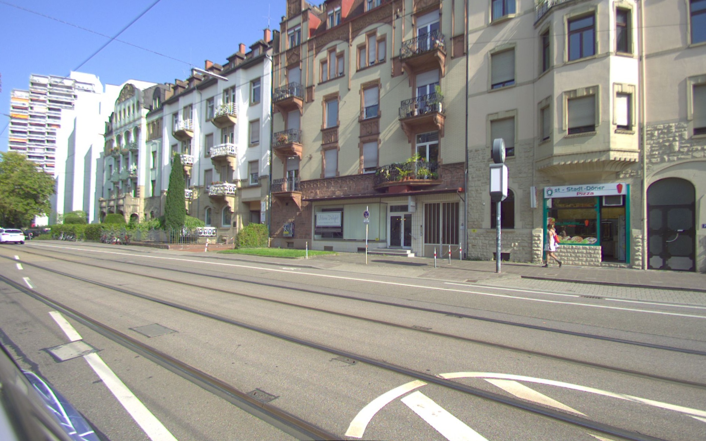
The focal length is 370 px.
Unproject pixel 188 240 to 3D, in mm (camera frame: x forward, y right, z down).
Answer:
(33138, -14369, 1876)

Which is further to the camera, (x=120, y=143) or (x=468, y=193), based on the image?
(x=120, y=143)

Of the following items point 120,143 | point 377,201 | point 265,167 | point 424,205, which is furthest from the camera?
point 120,143

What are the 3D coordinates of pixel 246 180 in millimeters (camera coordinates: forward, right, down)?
(32078, -8783, -3272)

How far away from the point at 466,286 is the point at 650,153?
32.6 feet

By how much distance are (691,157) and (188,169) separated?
124ft

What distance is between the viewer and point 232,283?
10503mm

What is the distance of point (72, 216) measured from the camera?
61.5 metres

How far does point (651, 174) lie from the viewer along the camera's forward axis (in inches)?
577

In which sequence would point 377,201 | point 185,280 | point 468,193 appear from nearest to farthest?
point 185,280 → point 468,193 → point 377,201

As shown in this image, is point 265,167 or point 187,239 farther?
point 187,239

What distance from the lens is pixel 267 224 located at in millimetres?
29801

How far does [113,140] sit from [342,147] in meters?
42.4

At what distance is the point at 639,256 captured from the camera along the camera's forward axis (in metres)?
14.7

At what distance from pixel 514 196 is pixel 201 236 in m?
26.6

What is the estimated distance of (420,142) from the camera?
2422 centimetres

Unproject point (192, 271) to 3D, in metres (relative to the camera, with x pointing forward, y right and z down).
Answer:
(13.97, -5.92, 1.93)

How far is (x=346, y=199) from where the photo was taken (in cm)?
2404

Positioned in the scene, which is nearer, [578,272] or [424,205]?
[578,272]

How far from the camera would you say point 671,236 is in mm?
14379

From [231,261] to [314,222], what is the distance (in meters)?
7.55

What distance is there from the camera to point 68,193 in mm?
75016

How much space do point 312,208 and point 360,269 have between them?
11332 millimetres
